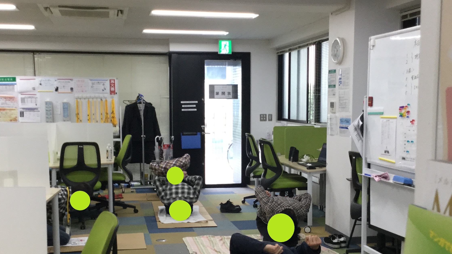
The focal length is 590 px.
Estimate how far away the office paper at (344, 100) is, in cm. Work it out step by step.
Opposite edges: (344, 89), (343, 112)
True size ≈ 23.4 cm
Size in pixels = √((344 − 343)² + (112 − 89)²) = 23 px
Depth = focal length × true size / size in pixels = 590 × 23.4 / 23 = 600.3 cm
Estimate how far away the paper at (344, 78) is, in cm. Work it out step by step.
Opposite edges: (344, 67), (344, 89)
True size ≈ 21.8 cm
Size in pixels = 89 − 67 = 22 px
Depth = focal length × true size / size in pixels = 590 × 21.8 / 22 = 584.6 cm
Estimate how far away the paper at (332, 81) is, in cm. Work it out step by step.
Opposite edges: (332, 69), (332, 97)
True size ≈ 30.4 cm
Size in pixels = 97 − 69 = 28 px
Depth = focal length × true size / size in pixels = 590 × 30.4 / 28 = 640.6 cm
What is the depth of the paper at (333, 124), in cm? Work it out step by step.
Opposite edges: (332, 113), (332, 135)
True size ≈ 23.6 cm
Size in pixels = 135 − 113 = 22 px
Depth = focal length × true size / size in pixels = 590 × 23.6 / 22 = 632.9 cm
